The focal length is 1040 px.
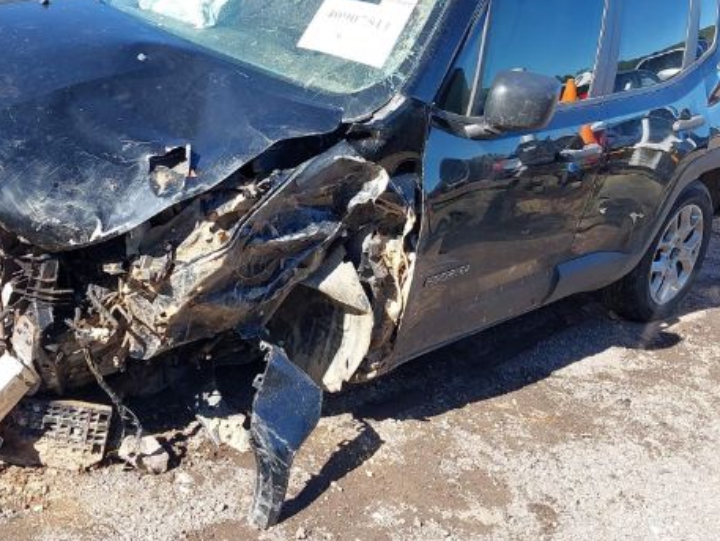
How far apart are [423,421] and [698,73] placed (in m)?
2.64

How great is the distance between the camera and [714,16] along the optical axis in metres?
5.99

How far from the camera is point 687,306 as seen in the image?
690 cm

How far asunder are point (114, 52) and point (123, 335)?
1091mm

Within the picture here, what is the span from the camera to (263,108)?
11.7ft

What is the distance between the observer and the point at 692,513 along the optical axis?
4.45 metres

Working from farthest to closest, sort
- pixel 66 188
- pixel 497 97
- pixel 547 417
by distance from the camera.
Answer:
pixel 547 417 → pixel 497 97 → pixel 66 188

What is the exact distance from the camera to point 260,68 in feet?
13.0

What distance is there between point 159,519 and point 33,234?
43.4 inches

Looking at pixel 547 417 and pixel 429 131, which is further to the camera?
pixel 547 417

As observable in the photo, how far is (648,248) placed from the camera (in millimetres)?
5833

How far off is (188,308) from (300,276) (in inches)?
18.6

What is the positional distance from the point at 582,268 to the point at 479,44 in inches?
60.0

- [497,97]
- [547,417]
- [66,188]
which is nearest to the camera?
[66,188]

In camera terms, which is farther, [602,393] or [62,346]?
[602,393]

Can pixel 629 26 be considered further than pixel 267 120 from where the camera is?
Yes

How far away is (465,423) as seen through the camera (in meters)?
4.66

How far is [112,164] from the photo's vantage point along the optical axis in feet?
10.5

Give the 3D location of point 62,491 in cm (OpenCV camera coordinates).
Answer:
(-100, 74, 350)

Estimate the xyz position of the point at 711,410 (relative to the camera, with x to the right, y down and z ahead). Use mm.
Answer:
(1780, 707, 5458)

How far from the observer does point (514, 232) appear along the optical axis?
4.48 metres

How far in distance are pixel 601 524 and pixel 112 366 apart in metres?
2.03

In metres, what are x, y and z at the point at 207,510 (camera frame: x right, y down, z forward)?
(-0.53, 0.82, 3.61)
